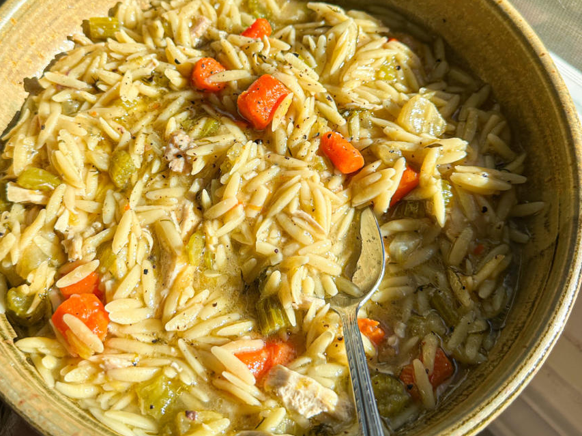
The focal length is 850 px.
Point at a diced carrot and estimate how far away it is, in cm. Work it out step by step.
Position in the image: (85, 316)
Edges: (79, 356), (84, 294)
Span in the image = √((84 − 79)² + (356 − 294)²) = 62 px
Physical span ≈ 1.8 cm
Depth = focal length × physical span ÷ span in the image = 850 × 1.8 ÷ 62 = 24.7 cm
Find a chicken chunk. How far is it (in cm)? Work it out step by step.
Position in the image: (301, 392)
Edges: (267, 376), (336, 409)
Span in the image = √((336 − 267)² + (409 − 376)²) = 76 px
Physical span ≈ 2.1 cm
Depth = focal length × physical span ÷ span in the image = 850 × 2.1 ÷ 76 = 23.5 cm
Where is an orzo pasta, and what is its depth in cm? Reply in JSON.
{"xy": [251, 223], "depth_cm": 25.7}
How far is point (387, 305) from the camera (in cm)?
25.0
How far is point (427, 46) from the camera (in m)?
0.30
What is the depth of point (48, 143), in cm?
26.7
